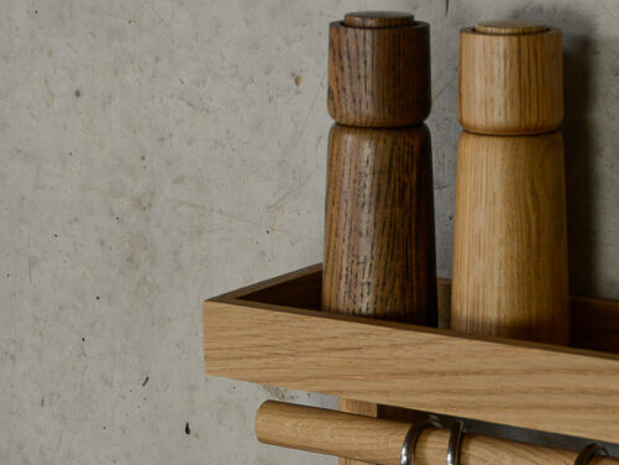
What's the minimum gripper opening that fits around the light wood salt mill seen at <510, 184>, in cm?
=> Around 5.3 cm, I'd say.
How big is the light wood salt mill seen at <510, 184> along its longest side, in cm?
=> I'd guess 15.5 cm.
